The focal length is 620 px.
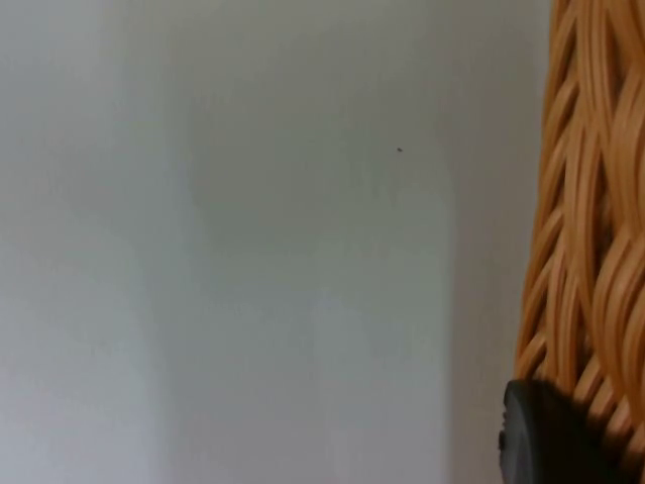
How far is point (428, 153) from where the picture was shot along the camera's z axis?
19.5 cm

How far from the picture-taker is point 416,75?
0.189 m

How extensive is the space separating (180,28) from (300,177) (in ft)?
0.167

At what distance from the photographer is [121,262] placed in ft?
0.554

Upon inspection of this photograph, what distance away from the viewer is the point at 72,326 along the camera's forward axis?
0.168 metres

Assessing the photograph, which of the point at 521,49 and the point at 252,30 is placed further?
the point at 521,49

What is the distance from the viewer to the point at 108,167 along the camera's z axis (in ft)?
0.536

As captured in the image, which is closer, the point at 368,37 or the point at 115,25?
the point at 115,25

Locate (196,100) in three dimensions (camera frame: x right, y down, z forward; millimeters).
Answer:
(-34, -38, 168)

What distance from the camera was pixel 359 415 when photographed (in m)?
0.205

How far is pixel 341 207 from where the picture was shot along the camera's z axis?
188 millimetres

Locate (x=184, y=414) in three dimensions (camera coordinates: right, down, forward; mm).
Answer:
(-41, 51, 184)

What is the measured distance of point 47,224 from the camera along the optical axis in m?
0.161

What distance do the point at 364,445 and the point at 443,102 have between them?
11.5cm

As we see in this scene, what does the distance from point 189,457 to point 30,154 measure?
0.097 m

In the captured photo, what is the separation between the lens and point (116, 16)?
0.517ft

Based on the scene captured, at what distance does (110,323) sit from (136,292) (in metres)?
0.011

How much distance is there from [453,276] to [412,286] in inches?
0.61

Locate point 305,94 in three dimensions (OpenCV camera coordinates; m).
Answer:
(-0.005, -0.042, 0.178)

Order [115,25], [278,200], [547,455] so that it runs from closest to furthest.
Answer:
[547,455]
[115,25]
[278,200]

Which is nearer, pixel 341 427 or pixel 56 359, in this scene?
pixel 56 359

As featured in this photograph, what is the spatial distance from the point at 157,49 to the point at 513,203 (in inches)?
4.83

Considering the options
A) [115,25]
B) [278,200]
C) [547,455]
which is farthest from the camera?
[278,200]
